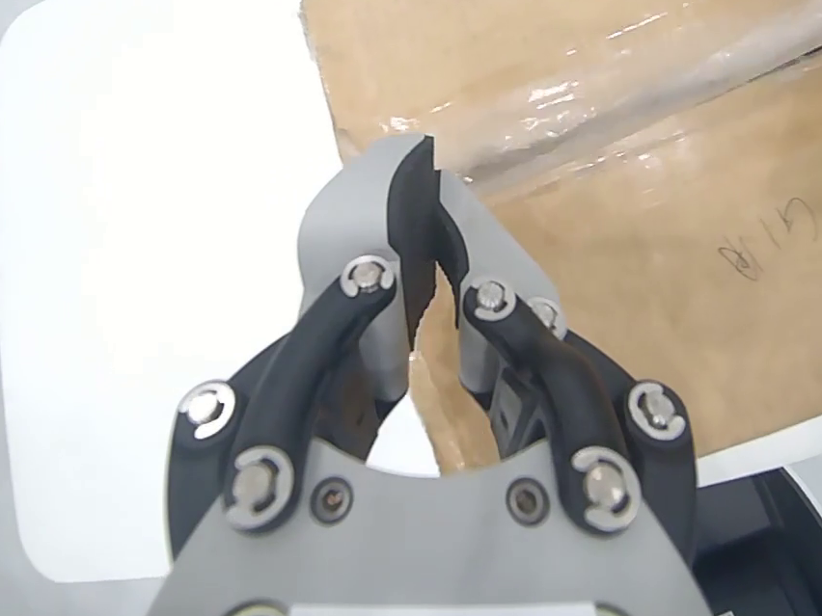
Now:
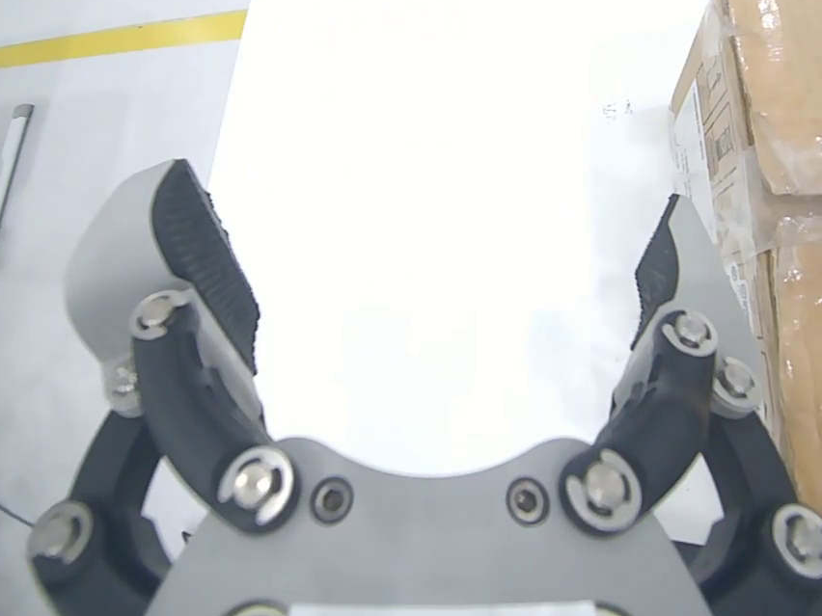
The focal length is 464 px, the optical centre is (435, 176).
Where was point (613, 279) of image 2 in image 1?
hidden
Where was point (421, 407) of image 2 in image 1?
hidden
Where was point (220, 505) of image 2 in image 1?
on the gripper
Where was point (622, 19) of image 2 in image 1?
hidden
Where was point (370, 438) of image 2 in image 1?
hidden
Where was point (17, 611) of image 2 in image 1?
out of view
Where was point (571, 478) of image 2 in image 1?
on the gripper
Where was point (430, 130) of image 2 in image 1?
[194, 202]
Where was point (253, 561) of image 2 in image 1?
on the gripper
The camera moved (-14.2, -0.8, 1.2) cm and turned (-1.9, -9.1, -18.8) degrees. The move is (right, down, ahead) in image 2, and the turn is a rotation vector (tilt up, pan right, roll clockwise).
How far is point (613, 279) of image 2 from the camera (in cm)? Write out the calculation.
In image 1: hidden, so can't triangulate
Depth by eye ≈ 35.5 cm
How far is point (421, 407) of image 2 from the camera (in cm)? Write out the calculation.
In image 1: hidden, so can't triangulate
Depth by eye ≈ 37.3 cm
